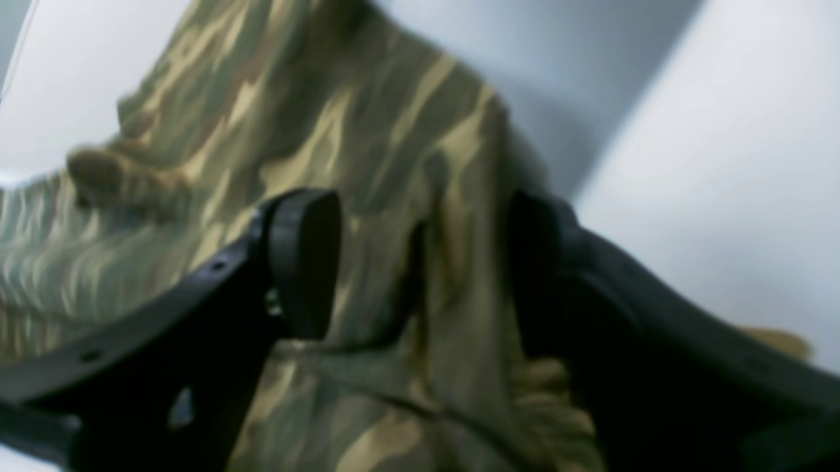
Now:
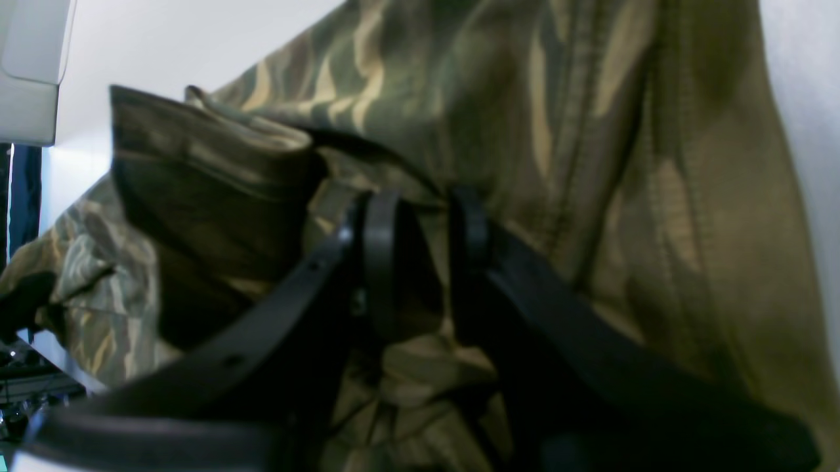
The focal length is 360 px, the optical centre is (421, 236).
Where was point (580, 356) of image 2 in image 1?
on the gripper
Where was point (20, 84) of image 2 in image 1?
out of view
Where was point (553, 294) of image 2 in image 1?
on the gripper
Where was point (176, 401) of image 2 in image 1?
on the gripper
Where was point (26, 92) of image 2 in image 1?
out of view
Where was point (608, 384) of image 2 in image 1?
on the gripper
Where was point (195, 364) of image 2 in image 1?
on the gripper
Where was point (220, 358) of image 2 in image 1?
on the gripper
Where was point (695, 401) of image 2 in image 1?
on the gripper
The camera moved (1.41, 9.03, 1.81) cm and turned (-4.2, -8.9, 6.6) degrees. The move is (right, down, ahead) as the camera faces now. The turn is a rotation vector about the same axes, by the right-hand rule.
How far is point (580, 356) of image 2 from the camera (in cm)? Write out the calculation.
Same point in image 1: it moves with the camera, so can't triangulate
Depth ≈ 5.7 cm
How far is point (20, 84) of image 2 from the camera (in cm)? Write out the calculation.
Same point in image 1: out of view, so can't triangulate
Depth ≈ 57.6 cm
